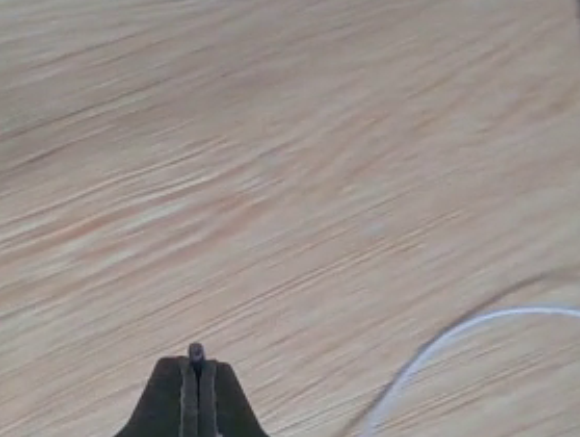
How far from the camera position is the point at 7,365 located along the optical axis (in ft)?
0.64

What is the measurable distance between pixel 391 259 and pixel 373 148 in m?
0.03

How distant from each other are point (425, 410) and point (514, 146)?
0.284 feet

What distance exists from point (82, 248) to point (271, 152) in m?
0.06

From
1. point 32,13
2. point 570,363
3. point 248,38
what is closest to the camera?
point 32,13

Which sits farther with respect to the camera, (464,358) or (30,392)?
(464,358)

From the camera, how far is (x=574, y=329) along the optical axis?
0.917 ft

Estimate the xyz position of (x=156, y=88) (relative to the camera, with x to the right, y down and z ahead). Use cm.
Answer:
(-3.4, -3.3, 20.8)

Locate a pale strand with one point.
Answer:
(531,313)

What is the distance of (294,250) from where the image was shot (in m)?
0.23

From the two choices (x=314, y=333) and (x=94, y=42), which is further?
(x=314, y=333)

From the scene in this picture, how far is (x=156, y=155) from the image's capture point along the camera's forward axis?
0.21 metres

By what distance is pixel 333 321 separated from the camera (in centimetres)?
23.7

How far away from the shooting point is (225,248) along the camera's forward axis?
0.22 meters

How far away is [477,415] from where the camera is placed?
0.26m

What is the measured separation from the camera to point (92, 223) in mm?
203

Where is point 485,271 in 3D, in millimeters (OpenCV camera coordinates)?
(61, 17, 261)
